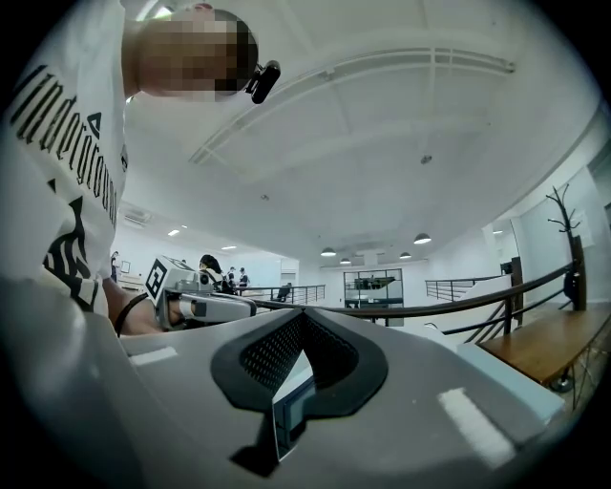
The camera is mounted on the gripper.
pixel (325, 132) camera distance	220 cm.
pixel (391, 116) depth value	172 cm.
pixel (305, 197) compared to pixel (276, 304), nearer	Pixel (276, 304).
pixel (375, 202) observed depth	416 cm.
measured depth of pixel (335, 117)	192 cm.
